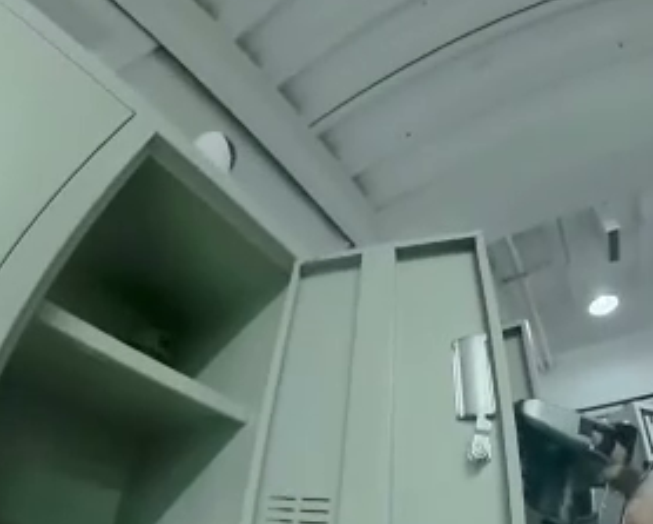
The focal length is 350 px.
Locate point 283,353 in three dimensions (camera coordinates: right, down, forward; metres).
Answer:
(-0.054, 0.109, 0.421)

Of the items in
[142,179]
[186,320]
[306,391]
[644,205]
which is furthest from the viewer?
[644,205]

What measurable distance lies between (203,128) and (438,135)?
0.906 meters

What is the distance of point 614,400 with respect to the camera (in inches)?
174.31

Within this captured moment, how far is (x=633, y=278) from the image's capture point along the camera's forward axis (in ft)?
14.509

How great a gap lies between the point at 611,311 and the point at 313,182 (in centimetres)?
583.7

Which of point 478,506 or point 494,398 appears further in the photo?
point 494,398

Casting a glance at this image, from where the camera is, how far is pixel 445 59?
1.293m

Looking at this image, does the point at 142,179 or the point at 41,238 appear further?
the point at 142,179

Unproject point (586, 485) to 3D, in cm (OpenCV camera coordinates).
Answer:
(25.2, 19.8, 24.3)

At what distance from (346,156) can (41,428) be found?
4.885ft

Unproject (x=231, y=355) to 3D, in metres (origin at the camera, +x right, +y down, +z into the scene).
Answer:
(-0.144, 0.135, 0.514)

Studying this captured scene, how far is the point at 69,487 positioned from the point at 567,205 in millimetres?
1727

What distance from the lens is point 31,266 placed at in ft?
0.804

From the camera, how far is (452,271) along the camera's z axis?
1.389 feet

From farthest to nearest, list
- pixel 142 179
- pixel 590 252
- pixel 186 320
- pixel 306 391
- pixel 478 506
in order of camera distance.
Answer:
pixel 590 252 → pixel 186 320 → pixel 142 179 → pixel 306 391 → pixel 478 506

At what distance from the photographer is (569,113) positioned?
129.3 centimetres

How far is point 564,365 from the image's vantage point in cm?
540.7

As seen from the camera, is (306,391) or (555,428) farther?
(306,391)

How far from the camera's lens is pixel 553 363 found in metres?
5.607

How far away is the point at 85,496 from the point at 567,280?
582.2 cm

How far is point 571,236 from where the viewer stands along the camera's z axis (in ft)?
14.189

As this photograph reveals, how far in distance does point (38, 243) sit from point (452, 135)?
1.519m
